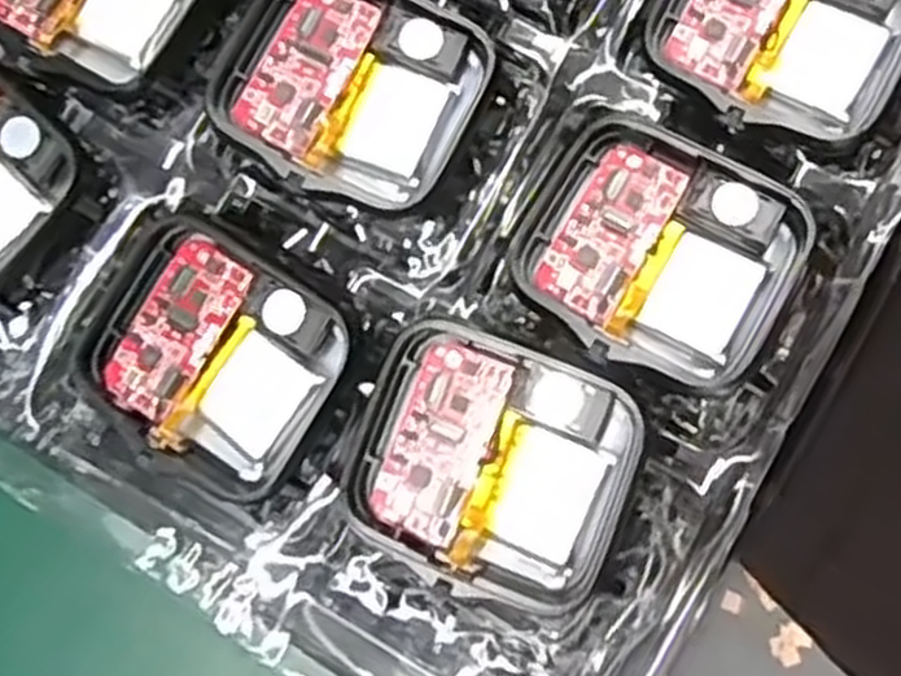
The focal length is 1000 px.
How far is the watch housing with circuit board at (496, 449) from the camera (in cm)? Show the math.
Edges: (372, 419), (623, 510)
Actual span ≈ 4.2 cm
Span in pixels = sqrt((623 - 372)^2 + (510 - 419)^2) = 267 px
Depth = focal length * actual span / span in pixels = 1000 * 4.2 / 267 = 15.7 cm
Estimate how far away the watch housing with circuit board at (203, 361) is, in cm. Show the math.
Edges: (117, 304), (314, 422)
Actual span ≈ 3.8 cm
Span in pixels = sqrt((314 - 117)^2 + (422 - 304)^2) = 230 px
Depth = focal length * actual span / span in pixels = 1000 * 3.8 / 230 = 16.5 cm
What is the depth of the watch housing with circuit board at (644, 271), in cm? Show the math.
Edges: (547, 191), (780, 315)
Actual span ≈ 4.3 cm
Span in pixels = sqrt((780 - 547)^2 + (315 - 191)^2) = 264 px
Depth = focal length * actual span / span in pixels = 1000 * 4.3 / 264 = 16.3 cm
